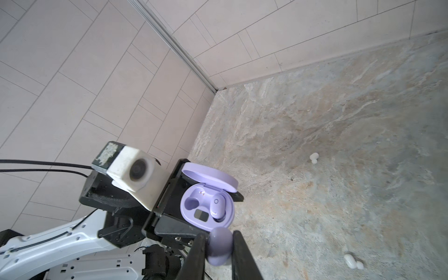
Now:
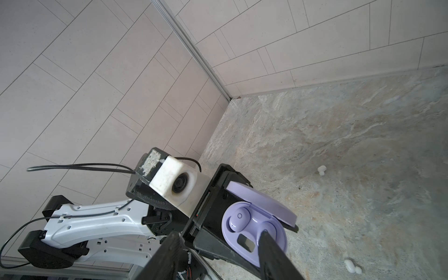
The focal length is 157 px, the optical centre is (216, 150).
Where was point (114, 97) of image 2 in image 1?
[85, 98]
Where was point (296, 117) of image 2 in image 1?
[284, 104]
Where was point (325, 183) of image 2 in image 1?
[318, 172]
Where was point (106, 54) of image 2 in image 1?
[70, 51]
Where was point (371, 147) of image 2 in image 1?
[365, 128]
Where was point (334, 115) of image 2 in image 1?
[324, 97]
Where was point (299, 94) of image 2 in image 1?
[286, 78]
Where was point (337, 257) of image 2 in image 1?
[336, 252]
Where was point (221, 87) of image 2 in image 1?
[205, 79]
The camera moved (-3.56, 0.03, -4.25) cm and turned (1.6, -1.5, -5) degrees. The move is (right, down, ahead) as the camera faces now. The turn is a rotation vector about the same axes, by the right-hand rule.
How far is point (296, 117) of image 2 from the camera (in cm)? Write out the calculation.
Same point in image 1: (284, 104)
Lens distortion: small
With the camera's turn undone = (284, 104) rotated by (-1.6, 1.5, 5) degrees = (292, 114)
Shift in x = 292 - 296 = -4 px, too small to triangulate
Estimated depth ≈ 59.2 cm
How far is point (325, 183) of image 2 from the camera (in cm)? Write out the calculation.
Same point in image 1: (318, 172)
Lens distortion: small
With the camera's turn undone = (318, 172) rotated by (-1.6, 1.5, 5) degrees = (322, 186)
Shift in x = 322 - 325 = -3 px, too small to triangulate
Estimated depth ≈ 42.6 cm
